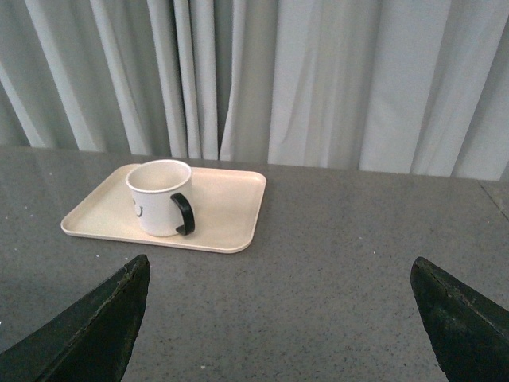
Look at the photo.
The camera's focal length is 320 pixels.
The Euclidean distance from the gripper fingertips to the mug is 441 mm.
